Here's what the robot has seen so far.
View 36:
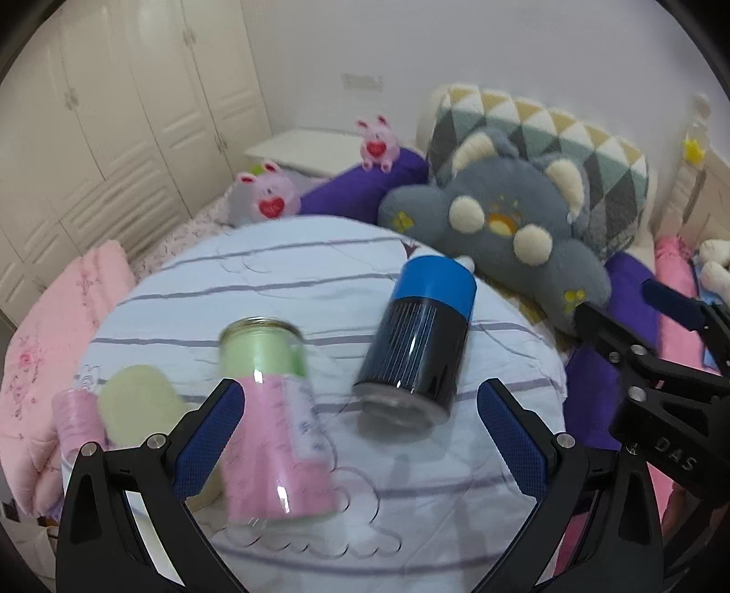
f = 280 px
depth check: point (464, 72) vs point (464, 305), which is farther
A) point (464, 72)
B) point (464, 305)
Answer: A
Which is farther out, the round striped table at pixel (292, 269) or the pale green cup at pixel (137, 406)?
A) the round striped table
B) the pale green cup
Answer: A
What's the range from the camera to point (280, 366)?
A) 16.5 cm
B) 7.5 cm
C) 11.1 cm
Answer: A
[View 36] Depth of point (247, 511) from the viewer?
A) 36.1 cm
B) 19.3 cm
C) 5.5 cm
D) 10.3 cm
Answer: D
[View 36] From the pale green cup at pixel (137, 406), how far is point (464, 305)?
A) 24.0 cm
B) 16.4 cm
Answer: A
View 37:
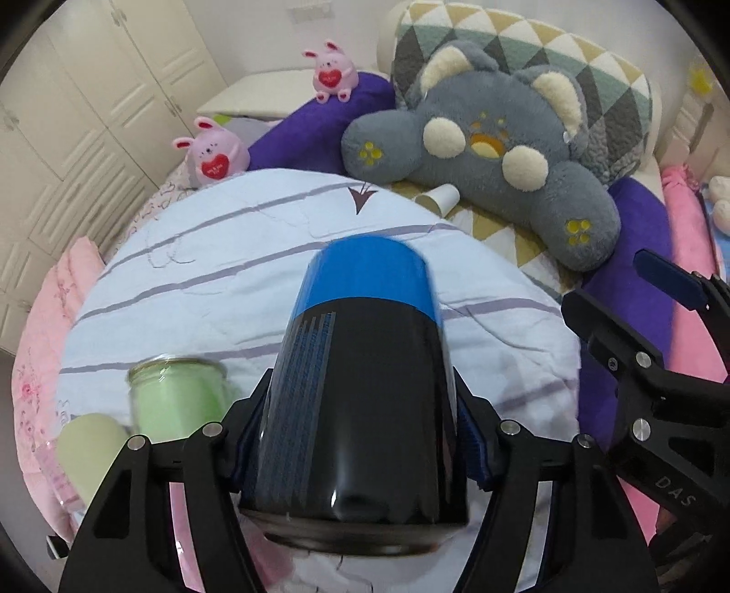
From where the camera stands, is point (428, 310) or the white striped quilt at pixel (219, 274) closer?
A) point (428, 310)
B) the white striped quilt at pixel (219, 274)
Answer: A
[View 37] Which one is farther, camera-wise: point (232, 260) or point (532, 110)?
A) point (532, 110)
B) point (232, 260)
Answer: A
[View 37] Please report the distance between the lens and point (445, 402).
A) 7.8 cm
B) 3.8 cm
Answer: A
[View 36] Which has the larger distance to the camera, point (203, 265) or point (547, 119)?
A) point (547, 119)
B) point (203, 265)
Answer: A
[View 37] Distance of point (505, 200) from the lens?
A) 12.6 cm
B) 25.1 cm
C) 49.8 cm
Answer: C
